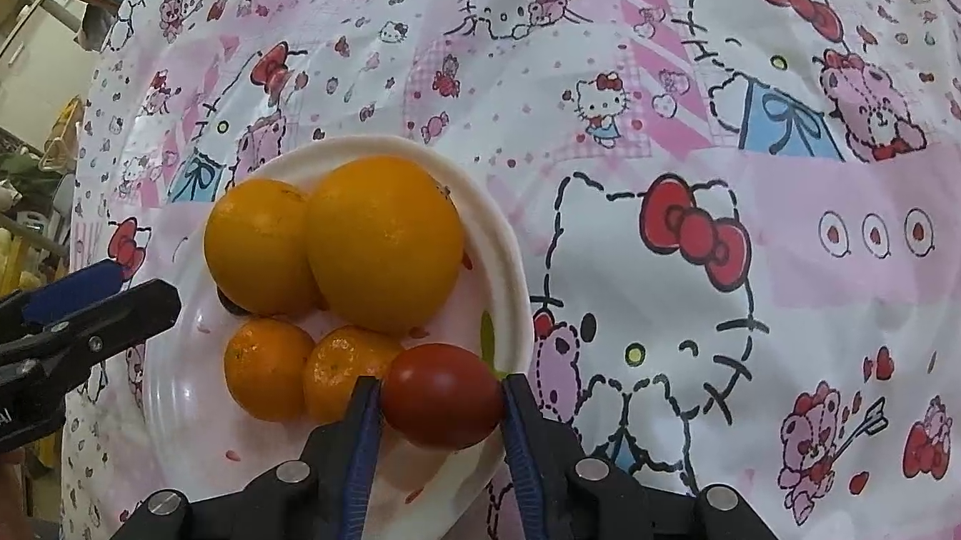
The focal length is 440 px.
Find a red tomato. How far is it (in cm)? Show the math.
Pixel: (444, 396)
Endpoints: (439, 449), (446, 344)
Apparent size = √((446 − 439)² + (449 − 344)²) = 105 px
Physical size ≈ 2.7 cm
Depth = focal length × physical size / apparent size = 440 × 2.7 / 105 = 11.3 cm
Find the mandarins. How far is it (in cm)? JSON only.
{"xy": [269, 371], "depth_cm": 16.0}
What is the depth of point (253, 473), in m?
0.18
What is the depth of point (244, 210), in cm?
16.7
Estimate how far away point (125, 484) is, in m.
0.20
